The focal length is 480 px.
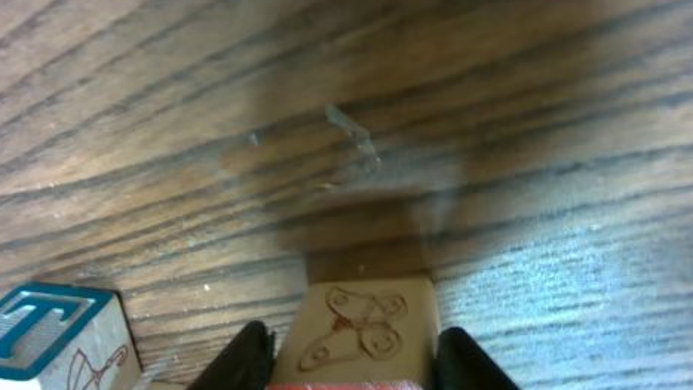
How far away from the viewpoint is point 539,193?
0.09m

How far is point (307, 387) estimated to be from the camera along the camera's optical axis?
0.08m

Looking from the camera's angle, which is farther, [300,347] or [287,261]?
[287,261]

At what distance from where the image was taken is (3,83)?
10.9cm

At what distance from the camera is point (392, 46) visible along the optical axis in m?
0.09

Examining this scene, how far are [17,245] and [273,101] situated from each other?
8.6 centimetres

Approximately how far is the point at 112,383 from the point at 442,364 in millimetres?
91

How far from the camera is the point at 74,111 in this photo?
108mm

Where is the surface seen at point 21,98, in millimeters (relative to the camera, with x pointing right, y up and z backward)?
(-73, 22, -110)

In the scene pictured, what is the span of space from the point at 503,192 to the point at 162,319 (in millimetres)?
95

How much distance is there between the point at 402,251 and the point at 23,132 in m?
0.09

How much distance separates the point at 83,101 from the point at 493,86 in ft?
0.28

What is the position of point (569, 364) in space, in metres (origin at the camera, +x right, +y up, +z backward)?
(0.052, -0.039, -0.111)

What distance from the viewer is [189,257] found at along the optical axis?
0.394 ft

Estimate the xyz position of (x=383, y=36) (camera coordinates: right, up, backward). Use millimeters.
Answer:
(7, 29, -87)

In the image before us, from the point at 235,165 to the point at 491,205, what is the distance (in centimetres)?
5.5

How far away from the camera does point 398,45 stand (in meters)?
0.09

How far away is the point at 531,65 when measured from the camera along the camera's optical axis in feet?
0.27

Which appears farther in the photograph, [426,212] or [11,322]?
[11,322]

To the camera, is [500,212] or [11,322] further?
[11,322]

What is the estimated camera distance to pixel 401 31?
0.09 m
